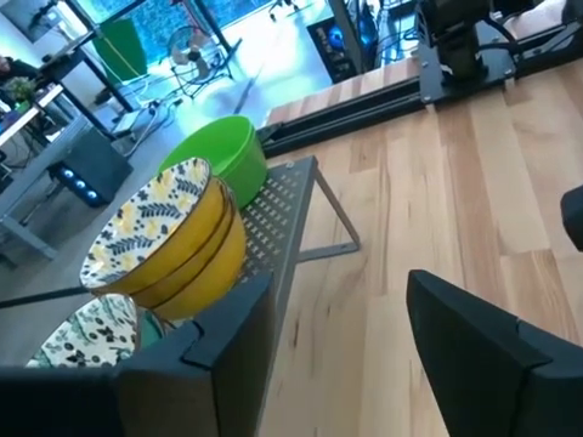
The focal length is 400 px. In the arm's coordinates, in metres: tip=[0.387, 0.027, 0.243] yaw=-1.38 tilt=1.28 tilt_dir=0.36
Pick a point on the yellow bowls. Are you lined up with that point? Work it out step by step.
Yellow bowls: at (165, 248)
Spot straight below the gripper: below the image
Offset right in the image ~ -0.119 m
Offset up in the image ~ 0.098 m
Image right, in the arm's axes = (cos(yaw), sin(yaw)) = (cos(-1.38), sin(-1.38)) = (0.190, -0.982)
Image up, in the arm's axes = (-sin(yaw), cos(yaw)) = (0.982, 0.190)
Move = offset right * image right + offset up * image up = -0.119 * (0.190, -0.982) + 0.098 * (0.982, 0.190) = (0.074, 0.135) m
Target = tip + move = (0.387, 0.027) + (0.074, 0.135) = (0.461, 0.162) m
Distance to move = sqrt(0.074**2 + 0.135**2) = 0.154 m
Lined up (within 0.02 m)? 0.154 >= 0.02, so no
